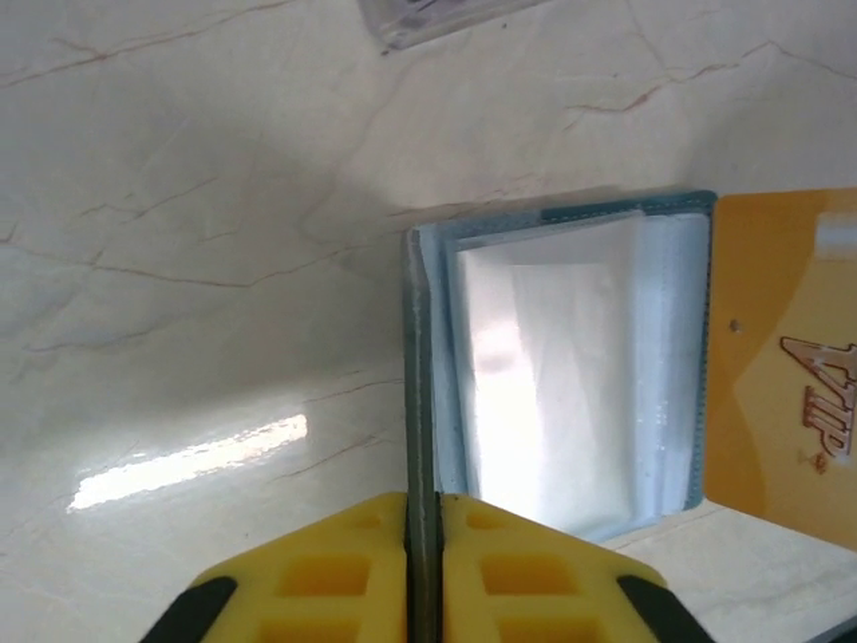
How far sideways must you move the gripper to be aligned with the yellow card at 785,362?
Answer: Approximately 8.9 centimeters to the right.
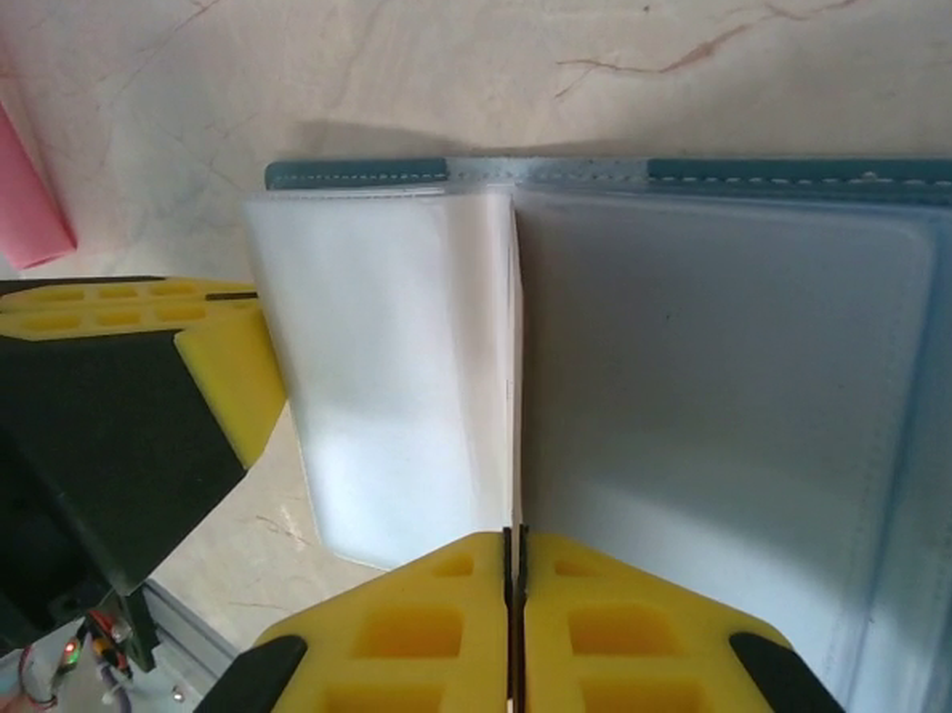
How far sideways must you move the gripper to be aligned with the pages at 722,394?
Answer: Approximately 3.3 centimeters to the right.
